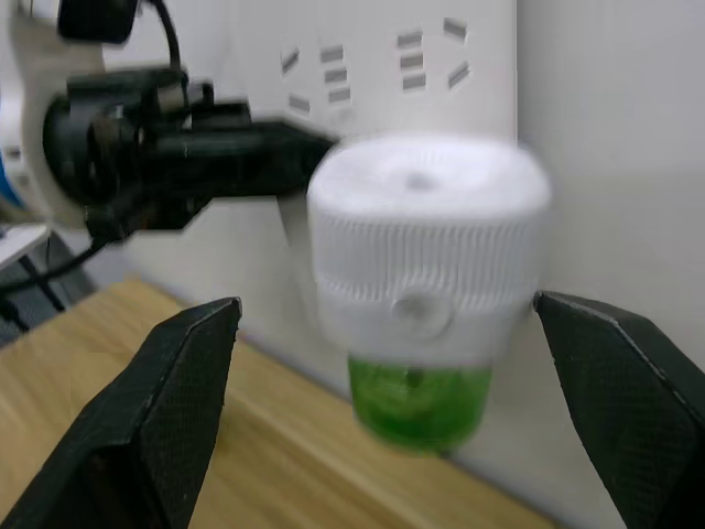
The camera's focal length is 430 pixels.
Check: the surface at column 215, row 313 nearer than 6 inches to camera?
Yes.
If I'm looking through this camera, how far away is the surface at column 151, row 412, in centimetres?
6.1 centimetres.
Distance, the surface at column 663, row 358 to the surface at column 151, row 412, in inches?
3.1 inches.
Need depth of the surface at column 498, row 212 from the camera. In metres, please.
0.084 metres.
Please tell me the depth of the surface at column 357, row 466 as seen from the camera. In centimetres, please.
30.4 centimetres.
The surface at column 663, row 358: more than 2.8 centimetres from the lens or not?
Yes.
